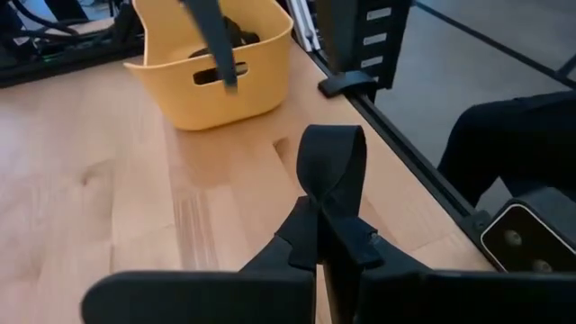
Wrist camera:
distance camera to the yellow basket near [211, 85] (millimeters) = 244
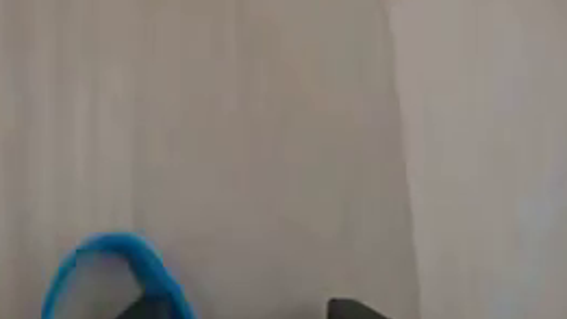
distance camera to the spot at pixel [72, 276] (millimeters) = 107
